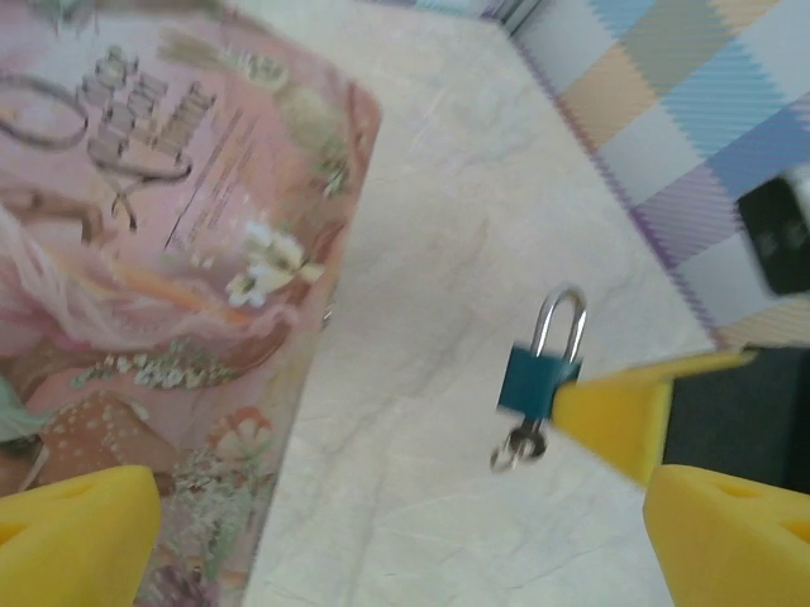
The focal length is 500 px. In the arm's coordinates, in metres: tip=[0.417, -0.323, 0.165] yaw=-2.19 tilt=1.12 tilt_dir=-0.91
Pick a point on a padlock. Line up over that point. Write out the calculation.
Padlock: pixel (538, 372)
Spot straight below the gripper: (281, 539)
Gap right in the picture ~ 0.071 m
Gap up in the picture ~ 0.053 m
Picture right, in the arm's axes = (cos(yaw), sin(yaw)) = (cos(-2.19), sin(-2.19)) = (-0.580, -0.814)
Picture up, in the arm's axes = (-sin(yaw), cos(yaw)) = (0.814, -0.580)
Move = gap right * picture right + gap up * picture up = 0.071 * (-0.580, -0.814) + 0.053 * (0.814, -0.580) = (0.002, -0.089) m
Goal = tip + move = (0.417, -0.323) + (0.002, -0.089) = (0.419, -0.412) m
Distance to move = sqrt(0.002**2 + (-0.089)**2) = 0.089 m
Lined up to begin with (within 0.02 m)? 0.089 >= 0.02, so no
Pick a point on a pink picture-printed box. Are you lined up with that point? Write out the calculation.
Pink picture-printed box: pixel (184, 154)
Spot straight below the gripper: (281, 539)
Gap right in the picture ~ -0.055 m
Gap up in the picture ~ 0.122 m
Picture right, in the arm's axes = (cos(yaw), sin(yaw)) = (cos(-2.19), sin(-2.19)) = (-0.580, -0.814)
Picture up, in the arm's axes = (-sin(yaw), cos(yaw)) = (0.814, -0.580)
Move = gap right * picture right + gap up * picture up = -0.055 * (-0.580, -0.814) + 0.122 * (0.814, -0.580) = (0.131, -0.026) m
Goal = tip + move = (0.417, -0.323) + (0.131, -0.026) = (0.548, -0.349) m
Distance to move = sqrt(0.131**2 + (-0.026)**2) = 0.134 m
Lined up (within 0.02 m)? 0.134 >= 0.02, so no
